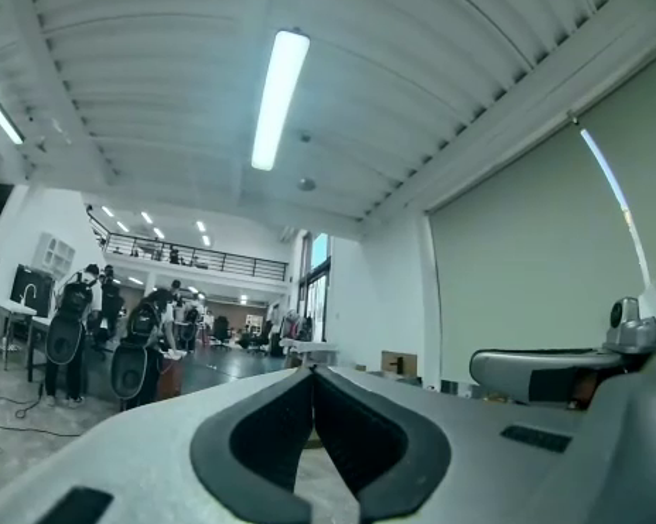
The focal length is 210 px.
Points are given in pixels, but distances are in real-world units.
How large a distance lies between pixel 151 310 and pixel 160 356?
1.353 feet

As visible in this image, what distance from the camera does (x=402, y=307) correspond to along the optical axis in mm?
2266

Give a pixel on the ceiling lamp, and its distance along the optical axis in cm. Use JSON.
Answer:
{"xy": [279, 98], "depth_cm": 112.0}

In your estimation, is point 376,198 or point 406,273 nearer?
point 406,273

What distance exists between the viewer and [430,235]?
2.298 meters

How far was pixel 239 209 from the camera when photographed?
2605 millimetres

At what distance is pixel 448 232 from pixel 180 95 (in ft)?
9.122

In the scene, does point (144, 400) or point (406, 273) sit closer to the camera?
point (144, 400)

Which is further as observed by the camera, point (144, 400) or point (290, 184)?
point (290, 184)

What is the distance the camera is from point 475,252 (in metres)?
1.781

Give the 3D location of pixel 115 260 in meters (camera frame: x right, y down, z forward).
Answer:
(-5.040, -0.036, 3.719)

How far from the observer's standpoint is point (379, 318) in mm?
2576

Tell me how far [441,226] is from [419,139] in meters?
0.935

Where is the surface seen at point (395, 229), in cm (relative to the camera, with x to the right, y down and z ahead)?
(82.9, -39.8, 259.7)

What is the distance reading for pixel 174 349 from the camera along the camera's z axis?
1742mm

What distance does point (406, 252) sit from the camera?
2.349 m

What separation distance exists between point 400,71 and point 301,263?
14.563 ft

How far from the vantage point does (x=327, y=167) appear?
7.185ft
